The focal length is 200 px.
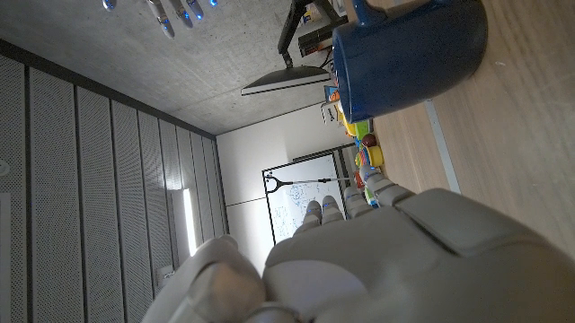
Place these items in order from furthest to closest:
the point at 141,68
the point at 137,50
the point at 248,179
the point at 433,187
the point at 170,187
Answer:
the point at 248,179
the point at 170,187
the point at 141,68
the point at 137,50
the point at 433,187

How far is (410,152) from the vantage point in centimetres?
33.4

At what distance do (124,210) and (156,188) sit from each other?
294mm

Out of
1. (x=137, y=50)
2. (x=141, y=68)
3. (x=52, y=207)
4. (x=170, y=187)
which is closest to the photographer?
(x=52, y=207)

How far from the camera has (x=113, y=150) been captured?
1372 mm

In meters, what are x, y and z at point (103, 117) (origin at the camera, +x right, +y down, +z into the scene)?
(-1.261, -0.336, 1.359)

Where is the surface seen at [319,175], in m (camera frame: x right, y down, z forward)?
(0.306, 0.036, 1.970)

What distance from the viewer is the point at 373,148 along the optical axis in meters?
0.702

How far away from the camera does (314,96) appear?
7.056ft

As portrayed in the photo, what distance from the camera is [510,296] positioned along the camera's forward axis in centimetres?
4.6

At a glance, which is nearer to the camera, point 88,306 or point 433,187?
point 433,187

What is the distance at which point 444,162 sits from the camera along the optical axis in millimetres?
241

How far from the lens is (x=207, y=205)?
7.105ft

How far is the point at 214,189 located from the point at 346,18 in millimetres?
2097

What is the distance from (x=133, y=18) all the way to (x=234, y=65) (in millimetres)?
597

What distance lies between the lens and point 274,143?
2394 mm

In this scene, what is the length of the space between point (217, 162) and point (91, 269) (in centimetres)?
150.9

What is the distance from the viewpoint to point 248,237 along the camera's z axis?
7.672 feet

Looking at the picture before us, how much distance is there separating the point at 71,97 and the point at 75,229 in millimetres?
728

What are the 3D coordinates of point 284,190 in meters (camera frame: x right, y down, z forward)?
(-0.042, 0.181, 2.044)

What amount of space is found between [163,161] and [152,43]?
90.1 cm

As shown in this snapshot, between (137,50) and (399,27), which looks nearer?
(399,27)

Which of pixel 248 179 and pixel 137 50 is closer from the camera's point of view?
pixel 137 50
